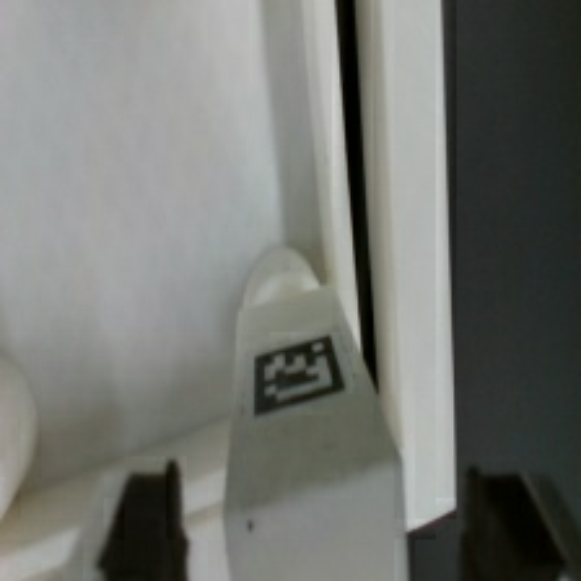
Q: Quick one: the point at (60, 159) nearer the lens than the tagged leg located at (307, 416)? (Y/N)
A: N
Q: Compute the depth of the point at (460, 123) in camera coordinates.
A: 17.1 cm
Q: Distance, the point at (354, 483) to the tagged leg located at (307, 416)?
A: 1.5 cm
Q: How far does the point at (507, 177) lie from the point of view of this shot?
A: 17.7 cm
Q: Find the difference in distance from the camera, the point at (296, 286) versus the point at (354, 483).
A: 7.1 cm
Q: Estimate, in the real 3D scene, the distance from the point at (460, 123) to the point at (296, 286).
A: 8.1 cm
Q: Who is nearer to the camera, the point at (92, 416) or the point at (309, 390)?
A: The point at (309, 390)
